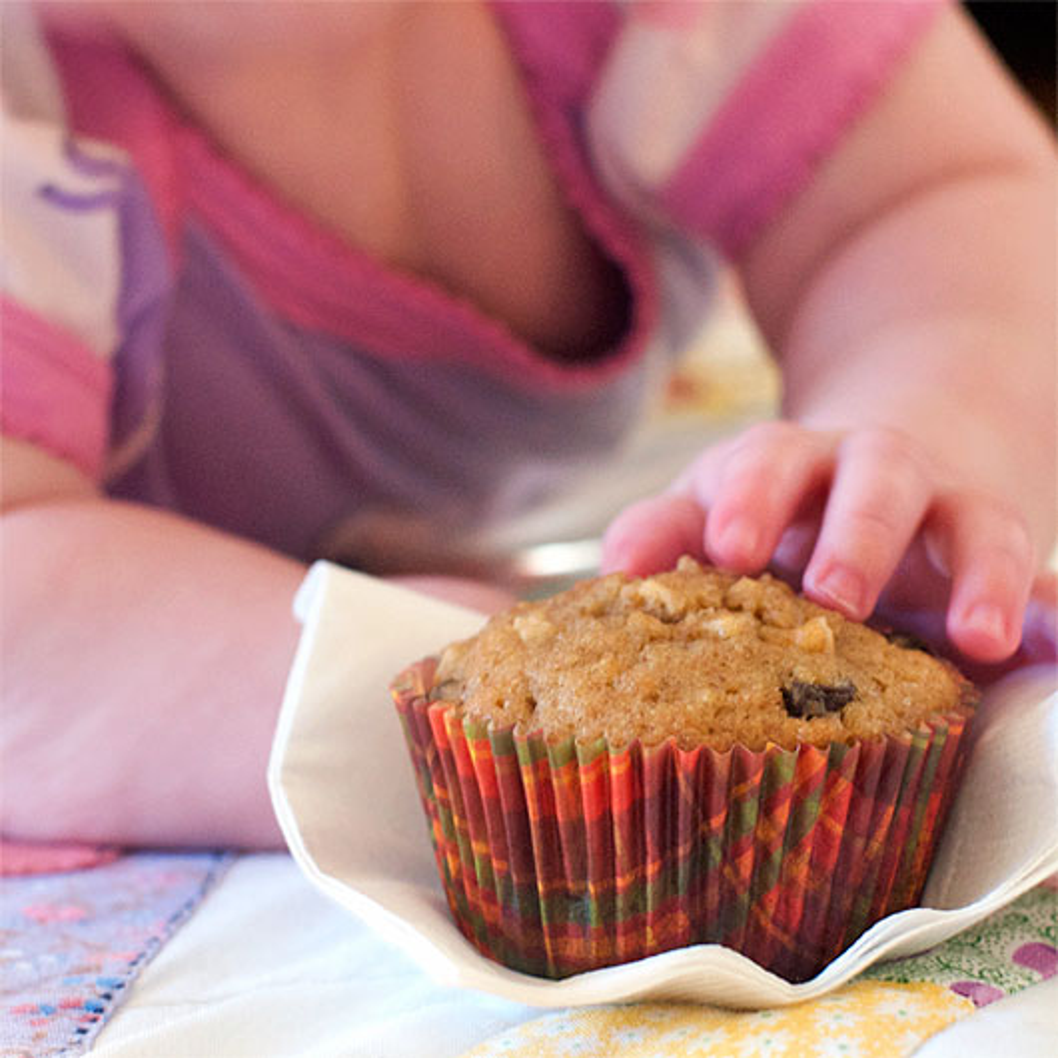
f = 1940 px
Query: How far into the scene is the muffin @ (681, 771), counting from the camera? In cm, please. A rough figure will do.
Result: 22 centimetres
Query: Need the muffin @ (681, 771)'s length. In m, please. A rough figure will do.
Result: 0.07 metres
